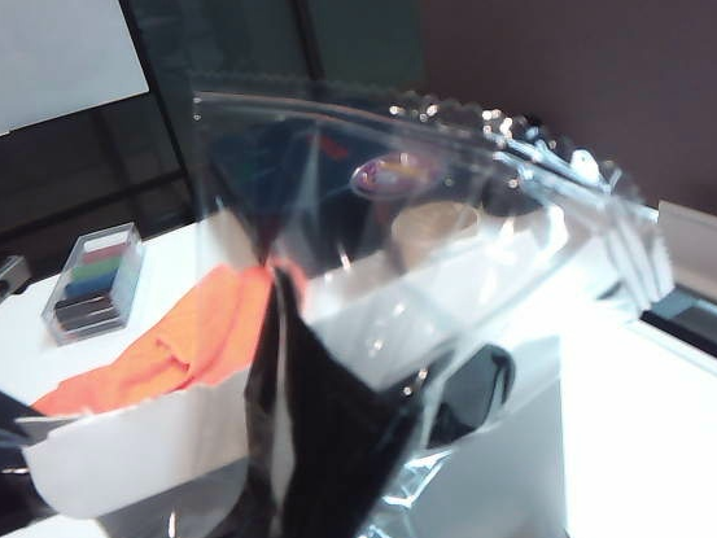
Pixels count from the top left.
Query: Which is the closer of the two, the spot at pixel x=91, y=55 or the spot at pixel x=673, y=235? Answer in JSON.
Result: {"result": "spot at pixel x=673, y=235"}
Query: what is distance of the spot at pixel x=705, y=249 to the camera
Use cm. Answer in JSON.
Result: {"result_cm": 52.6}
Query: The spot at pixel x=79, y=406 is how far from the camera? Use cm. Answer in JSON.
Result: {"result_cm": 52.1}
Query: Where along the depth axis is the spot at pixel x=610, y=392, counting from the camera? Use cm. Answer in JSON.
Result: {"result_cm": 43.5}
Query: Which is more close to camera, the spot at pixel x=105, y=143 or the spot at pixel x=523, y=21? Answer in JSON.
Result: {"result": "spot at pixel x=523, y=21"}
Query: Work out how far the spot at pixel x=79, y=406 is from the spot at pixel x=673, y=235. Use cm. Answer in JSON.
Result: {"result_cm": 56.0}
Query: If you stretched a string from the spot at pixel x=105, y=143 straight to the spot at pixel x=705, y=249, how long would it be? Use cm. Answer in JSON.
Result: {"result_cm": 216.3}
